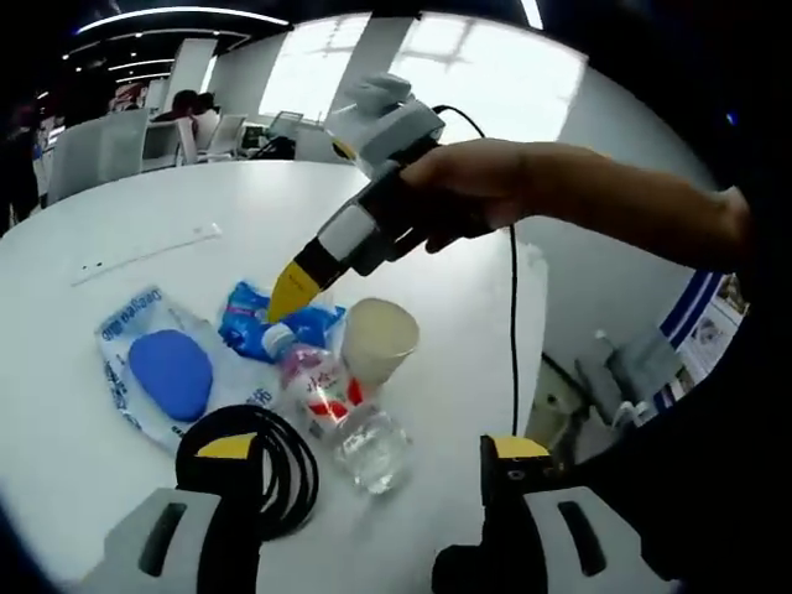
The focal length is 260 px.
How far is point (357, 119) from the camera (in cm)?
14.0
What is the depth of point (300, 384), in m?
0.20
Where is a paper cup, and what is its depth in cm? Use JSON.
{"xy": [380, 333], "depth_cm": 22.9}
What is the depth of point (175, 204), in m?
0.41
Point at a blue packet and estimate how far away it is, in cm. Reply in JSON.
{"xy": [243, 327], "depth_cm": 25.0}
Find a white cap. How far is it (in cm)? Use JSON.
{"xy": [279, 337], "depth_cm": 23.9}
